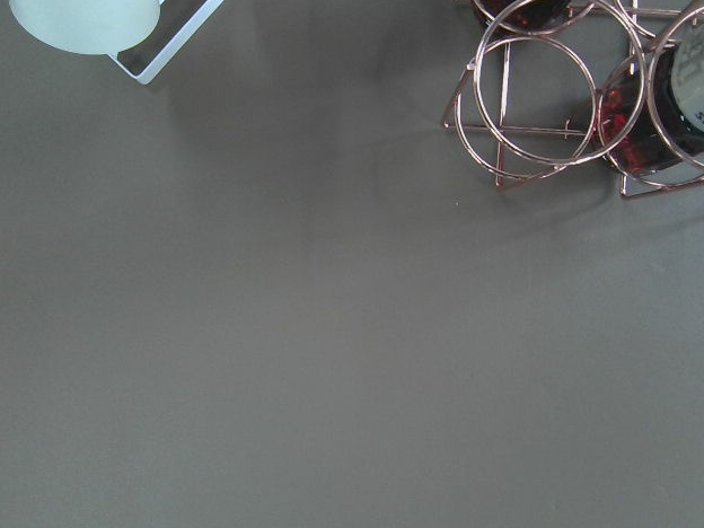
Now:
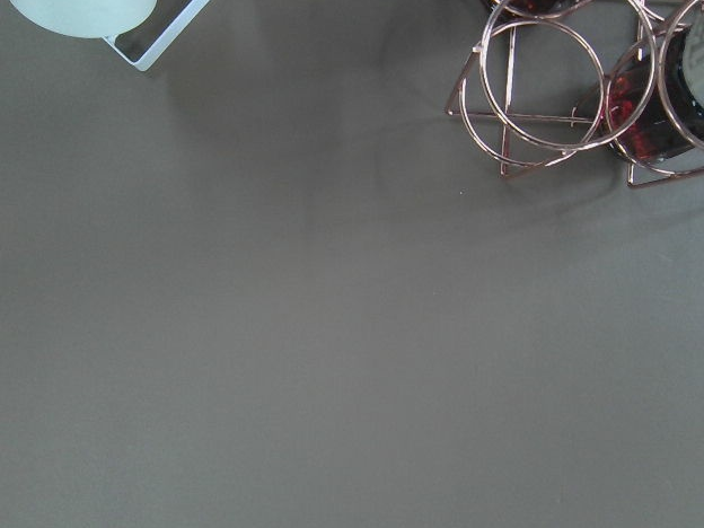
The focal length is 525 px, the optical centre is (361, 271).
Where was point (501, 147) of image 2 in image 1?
[496, 159]
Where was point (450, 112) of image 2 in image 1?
[446, 124]
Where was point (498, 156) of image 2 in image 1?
[492, 168]
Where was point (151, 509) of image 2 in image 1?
[151, 516]
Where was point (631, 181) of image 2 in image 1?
[623, 192]
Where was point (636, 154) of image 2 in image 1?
[629, 166]
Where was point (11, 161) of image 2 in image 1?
[15, 173]
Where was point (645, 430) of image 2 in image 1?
[639, 437]
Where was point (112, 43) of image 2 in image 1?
[115, 58]
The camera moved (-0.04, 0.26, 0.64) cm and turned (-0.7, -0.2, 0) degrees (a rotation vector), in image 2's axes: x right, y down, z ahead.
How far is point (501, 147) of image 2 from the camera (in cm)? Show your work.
Match in image 1: (496, 159)
Lens distortion: small
Without the rotation = (496, 159) rotated by (0.7, 0.2, 0) degrees = (498, 152)
Shift in y = 152 - 147 = 5 px, too small to triangulate
Depth ≈ 37.1 cm
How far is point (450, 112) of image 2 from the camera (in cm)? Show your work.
Match in image 1: (446, 124)
Lens distortion: small
Without the rotation = (446, 124) rotated by (0.7, 0.2, 0) degrees = (448, 117)
Shift in y = 117 - 112 = 5 px, too small to triangulate
Depth ≈ 37.1 cm
